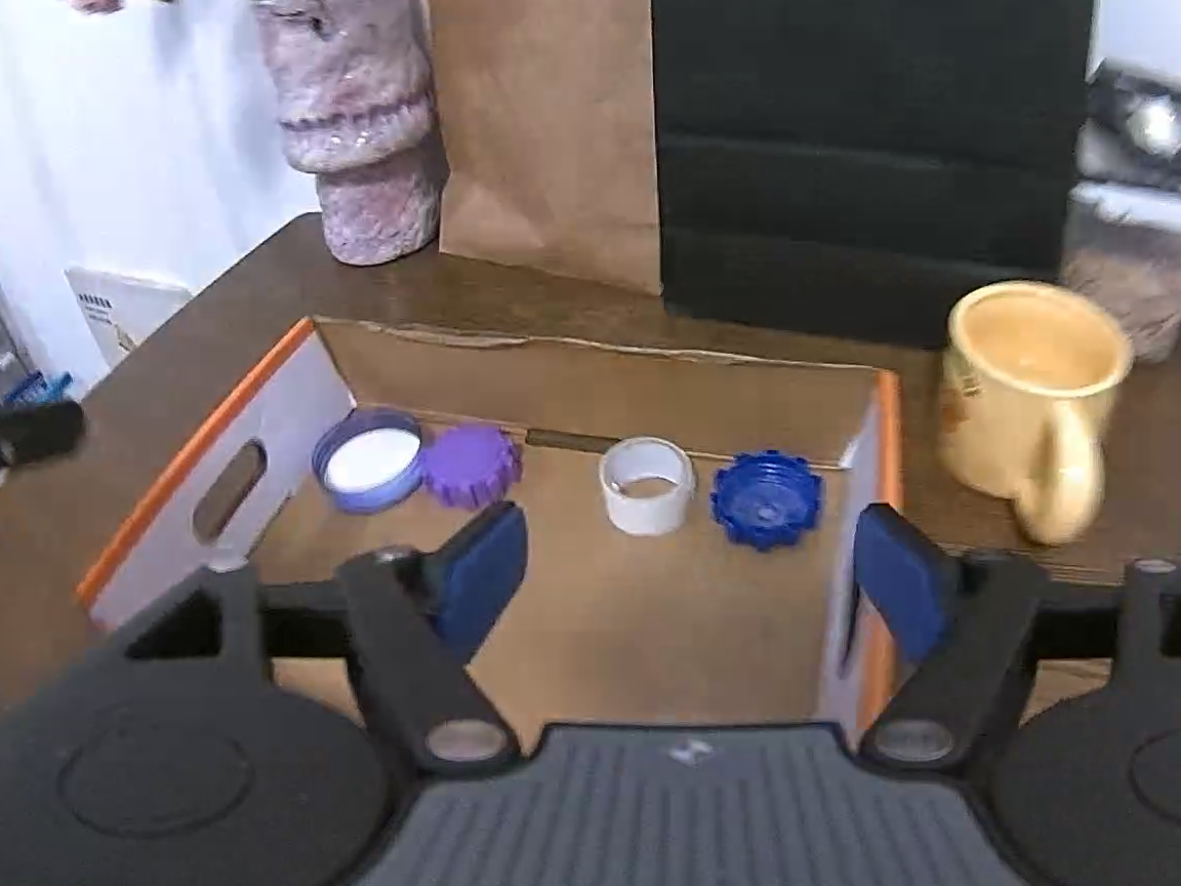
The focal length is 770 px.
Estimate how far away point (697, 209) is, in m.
0.487
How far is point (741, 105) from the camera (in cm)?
43.9
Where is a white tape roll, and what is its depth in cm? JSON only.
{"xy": [645, 484], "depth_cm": 38.9}
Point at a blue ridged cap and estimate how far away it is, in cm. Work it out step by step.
Pixel: (766, 499)
Endpoints: (709, 500), (822, 500)
Size in the image = 822 - 709 = 113 px
Real size: about 5.4 cm
Depth = focal length * real size / size in the image = 770 * 5.4 / 113 = 36.8 cm
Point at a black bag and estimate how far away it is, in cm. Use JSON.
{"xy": [872, 58], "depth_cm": 39.6}
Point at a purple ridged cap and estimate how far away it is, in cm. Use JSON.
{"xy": [471, 468], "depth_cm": 38.9}
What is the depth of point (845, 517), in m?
0.363
